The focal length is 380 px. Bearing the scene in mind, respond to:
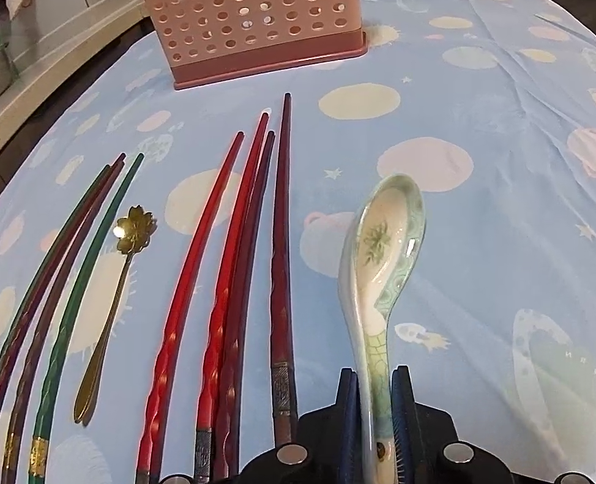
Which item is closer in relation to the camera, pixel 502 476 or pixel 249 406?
pixel 502 476

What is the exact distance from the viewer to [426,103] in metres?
0.224

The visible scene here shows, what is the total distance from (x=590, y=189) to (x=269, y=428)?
188 mm

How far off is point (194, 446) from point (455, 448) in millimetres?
95

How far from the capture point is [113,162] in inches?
10.76

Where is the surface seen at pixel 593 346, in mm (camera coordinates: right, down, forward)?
(107, 37, 104)

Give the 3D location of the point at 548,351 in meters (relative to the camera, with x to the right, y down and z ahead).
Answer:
(0.088, 0.038, 0.109)

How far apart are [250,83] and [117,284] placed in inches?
7.78

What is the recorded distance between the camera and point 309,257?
0.536ft

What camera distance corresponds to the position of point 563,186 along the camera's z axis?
156 mm

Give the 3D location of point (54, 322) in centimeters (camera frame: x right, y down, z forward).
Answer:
(-14.3, 3.9, 18.3)

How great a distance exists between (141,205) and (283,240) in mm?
108

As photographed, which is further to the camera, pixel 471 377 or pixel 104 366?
pixel 104 366

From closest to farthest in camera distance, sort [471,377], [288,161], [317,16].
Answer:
[471,377] → [288,161] → [317,16]

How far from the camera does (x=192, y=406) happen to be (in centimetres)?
13.3

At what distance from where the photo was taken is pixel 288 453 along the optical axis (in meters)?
0.075

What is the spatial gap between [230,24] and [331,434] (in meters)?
0.313

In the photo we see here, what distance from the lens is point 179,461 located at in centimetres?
11.9

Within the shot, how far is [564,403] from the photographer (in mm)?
96

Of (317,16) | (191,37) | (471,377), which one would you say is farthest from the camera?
(191,37)

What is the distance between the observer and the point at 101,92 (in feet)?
1.397

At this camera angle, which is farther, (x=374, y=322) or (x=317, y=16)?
(x=317, y=16)
